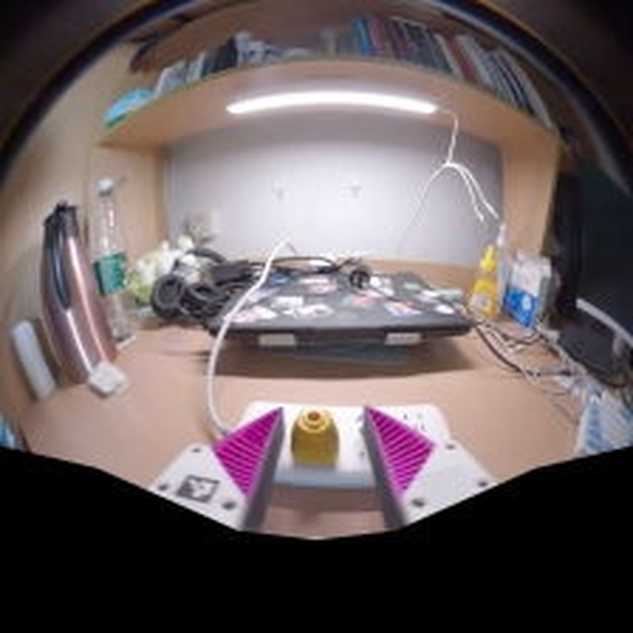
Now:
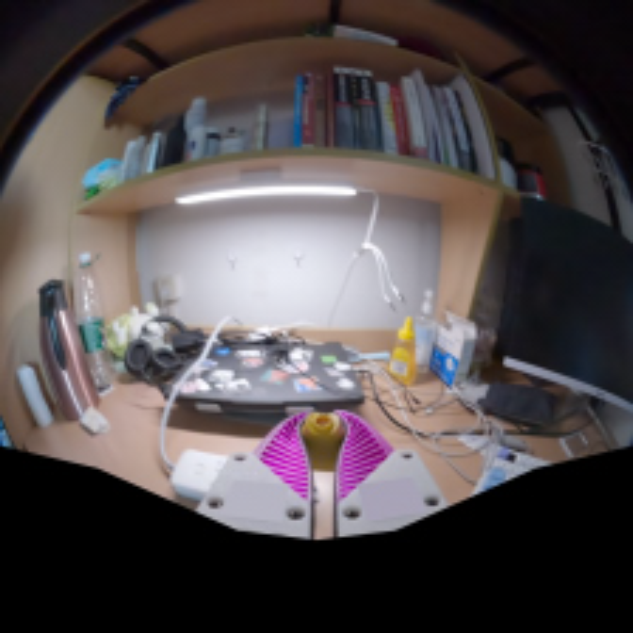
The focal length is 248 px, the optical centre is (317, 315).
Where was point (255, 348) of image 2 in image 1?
[320, 277]
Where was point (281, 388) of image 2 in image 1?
[372, 312]
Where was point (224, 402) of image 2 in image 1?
[301, 331]
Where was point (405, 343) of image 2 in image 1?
[488, 273]
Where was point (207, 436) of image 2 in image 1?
[274, 382]
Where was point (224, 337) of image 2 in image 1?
[280, 265]
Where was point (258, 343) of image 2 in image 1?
[322, 271]
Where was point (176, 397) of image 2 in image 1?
[228, 330]
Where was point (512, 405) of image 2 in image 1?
[585, 348]
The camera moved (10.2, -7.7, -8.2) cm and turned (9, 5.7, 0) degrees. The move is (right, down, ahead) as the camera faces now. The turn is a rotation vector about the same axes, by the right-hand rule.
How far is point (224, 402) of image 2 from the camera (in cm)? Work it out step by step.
Same point in image 1: (301, 331)
Lens distortion: too large to triangulate
Depth ≈ 36.4 cm
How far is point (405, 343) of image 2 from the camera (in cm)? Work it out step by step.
Same point in image 1: (488, 273)
Lens distortion: too large to triangulate
Depth ≈ 51.1 cm
